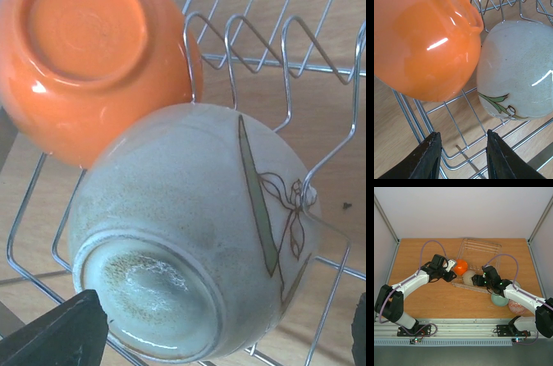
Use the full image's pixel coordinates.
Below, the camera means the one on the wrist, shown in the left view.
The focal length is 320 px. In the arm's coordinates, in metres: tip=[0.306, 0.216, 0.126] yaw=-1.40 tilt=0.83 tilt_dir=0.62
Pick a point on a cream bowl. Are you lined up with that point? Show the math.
Cream bowl: pixel (189, 238)
Spot straight below the gripper: (247, 306)
Offset right in the picture ≈ -0.012 m
Offset up in the picture ≈ 0.021 m
Picture right, in the arm's axes = (cos(yaw), sin(yaw)) = (cos(-1.40), sin(-1.40)) = (0.170, -0.985)
Picture up, in the arm's axes = (-sin(yaw), cos(yaw)) = (0.985, 0.170)
Move = offset right × picture right + offset up × picture up = -0.012 × (0.170, -0.985) + 0.021 × (0.985, 0.170) = (0.019, 0.015) m
Target = tip + move = (0.306, 0.216) + (0.019, 0.015) = (0.325, 0.231) m
Length of the move = √(0.019² + 0.015²) = 0.024 m
Lined up (within 0.02 m)? 0.024 ≥ 0.02, so no
